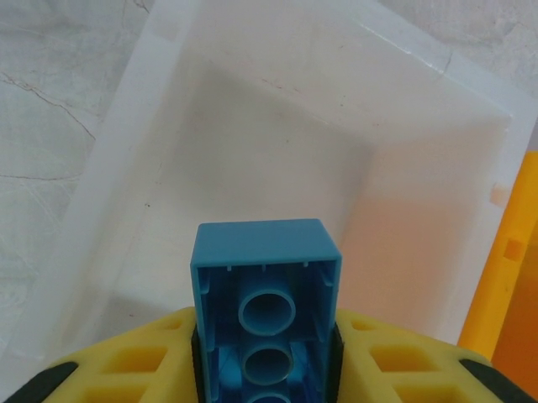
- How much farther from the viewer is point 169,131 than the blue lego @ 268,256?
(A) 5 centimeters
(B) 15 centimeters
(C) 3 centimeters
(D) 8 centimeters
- (D) 8 centimeters
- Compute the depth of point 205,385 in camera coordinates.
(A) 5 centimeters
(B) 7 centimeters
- (B) 7 centimeters
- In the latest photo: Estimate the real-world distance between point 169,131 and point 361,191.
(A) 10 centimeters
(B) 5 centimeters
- (A) 10 centimeters
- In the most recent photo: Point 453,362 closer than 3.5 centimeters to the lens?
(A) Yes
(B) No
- (B) No
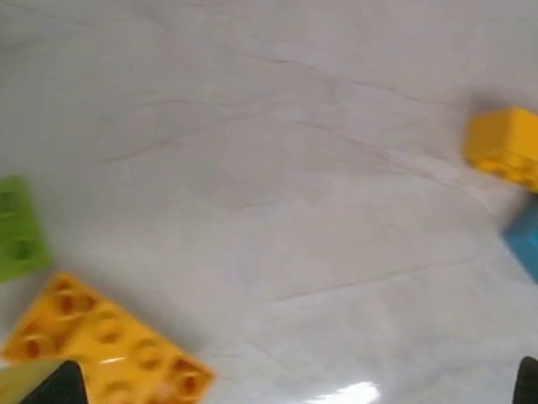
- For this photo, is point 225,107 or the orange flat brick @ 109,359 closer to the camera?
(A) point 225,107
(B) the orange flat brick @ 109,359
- (B) the orange flat brick @ 109,359
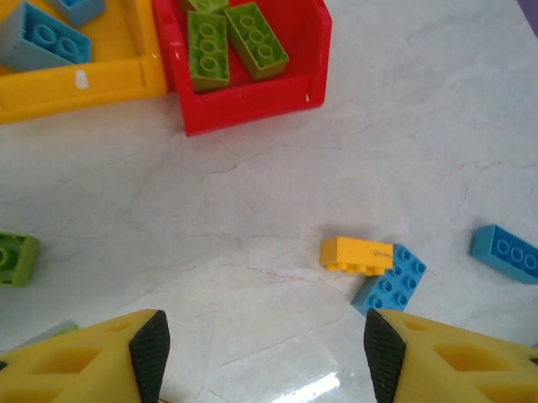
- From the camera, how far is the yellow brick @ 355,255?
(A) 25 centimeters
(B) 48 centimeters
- (A) 25 centimeters
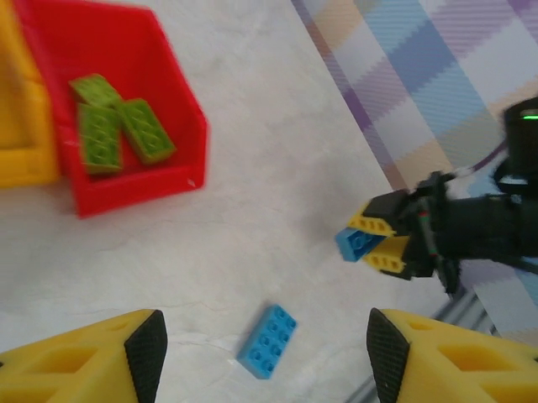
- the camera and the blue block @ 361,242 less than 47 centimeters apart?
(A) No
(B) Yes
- (B) Yes
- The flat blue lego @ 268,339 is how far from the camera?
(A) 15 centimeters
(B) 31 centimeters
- (B) 31 centimeters
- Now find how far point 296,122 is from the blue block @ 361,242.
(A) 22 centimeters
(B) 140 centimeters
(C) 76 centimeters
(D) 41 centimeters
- (A) 22 centimeters
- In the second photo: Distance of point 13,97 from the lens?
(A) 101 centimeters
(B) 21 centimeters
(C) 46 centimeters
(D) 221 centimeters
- (B) 21 centimeters
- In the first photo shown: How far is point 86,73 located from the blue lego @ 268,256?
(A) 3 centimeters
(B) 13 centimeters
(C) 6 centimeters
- (B) 13 centimeters
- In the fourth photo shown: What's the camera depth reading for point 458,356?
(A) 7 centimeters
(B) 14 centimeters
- (A) 7 centimeters
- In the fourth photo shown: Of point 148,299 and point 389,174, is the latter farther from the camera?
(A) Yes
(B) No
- (A) Yes
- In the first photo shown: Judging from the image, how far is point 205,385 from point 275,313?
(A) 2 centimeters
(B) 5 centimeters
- (A) 2 centimeters
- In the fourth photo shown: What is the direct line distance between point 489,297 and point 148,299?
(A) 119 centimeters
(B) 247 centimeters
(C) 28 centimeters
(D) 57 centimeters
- (D) 57 centimeters
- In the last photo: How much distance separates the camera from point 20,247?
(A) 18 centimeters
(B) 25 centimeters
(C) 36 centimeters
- (B) 25 centimeters
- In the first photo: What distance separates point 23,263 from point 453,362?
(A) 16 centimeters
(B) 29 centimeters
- (A) 16 centimeters
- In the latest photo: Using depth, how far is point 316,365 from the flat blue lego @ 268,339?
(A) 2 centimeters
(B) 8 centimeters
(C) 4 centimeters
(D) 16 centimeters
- (B) 8 centimeters
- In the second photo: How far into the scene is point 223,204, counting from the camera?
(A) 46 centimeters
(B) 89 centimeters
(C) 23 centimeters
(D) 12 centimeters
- (C) 23 centimeters
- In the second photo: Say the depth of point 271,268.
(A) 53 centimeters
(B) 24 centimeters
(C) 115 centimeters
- (B) 24 centimeters
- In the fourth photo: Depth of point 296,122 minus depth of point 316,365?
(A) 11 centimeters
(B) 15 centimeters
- (B) 15 centimeters
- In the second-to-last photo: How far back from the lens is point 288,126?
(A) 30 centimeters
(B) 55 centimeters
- (A) 30 centimeters
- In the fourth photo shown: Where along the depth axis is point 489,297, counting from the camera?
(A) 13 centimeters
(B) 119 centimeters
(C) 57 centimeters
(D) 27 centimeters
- (C) 57 centimeters
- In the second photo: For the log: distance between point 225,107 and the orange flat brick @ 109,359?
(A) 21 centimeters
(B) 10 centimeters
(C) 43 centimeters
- (B) 10 centimeters
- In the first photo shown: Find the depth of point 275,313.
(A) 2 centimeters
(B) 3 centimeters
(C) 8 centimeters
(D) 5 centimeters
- (C) 8 centimeters
